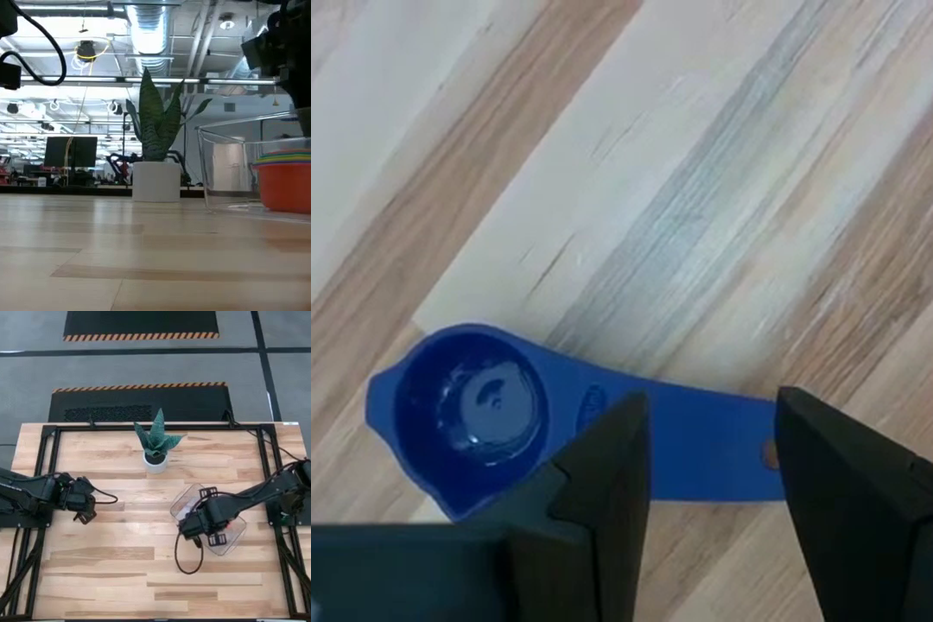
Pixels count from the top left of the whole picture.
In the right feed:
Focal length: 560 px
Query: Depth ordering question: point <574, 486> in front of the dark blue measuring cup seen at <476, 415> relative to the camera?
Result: yes
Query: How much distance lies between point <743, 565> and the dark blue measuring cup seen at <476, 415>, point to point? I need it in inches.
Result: ~3.8 in
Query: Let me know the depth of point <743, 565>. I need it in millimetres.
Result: About 169 mm.
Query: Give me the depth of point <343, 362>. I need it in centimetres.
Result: It's roughly 20.5 cm from the lens.
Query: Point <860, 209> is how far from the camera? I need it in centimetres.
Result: That's 16.6 cm.
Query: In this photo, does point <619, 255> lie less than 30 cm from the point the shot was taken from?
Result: yes
